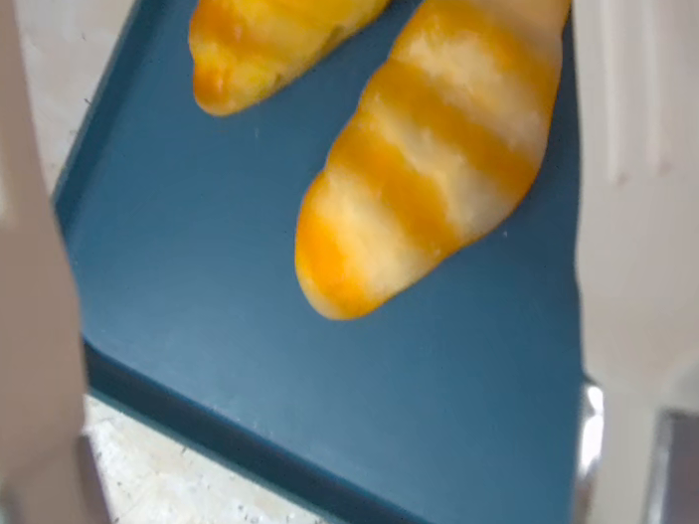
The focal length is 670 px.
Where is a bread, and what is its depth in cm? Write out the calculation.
Position in the image: (438, 148)
Edge pixels: (366, 87), (533, 180)
Apparent size = √((533 − 366)² + (180 − 87)²) = 191 px
Actual size ≈ 5.9 cm
Distance = focal length × actual size ÷ apparent size = 670 × 5.9 ÷ 191 = 20.7 cm
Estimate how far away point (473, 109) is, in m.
0.199
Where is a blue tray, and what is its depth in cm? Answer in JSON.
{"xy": [405, 414], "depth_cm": 23.4}
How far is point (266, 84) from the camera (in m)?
0.219
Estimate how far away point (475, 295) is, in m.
0.234
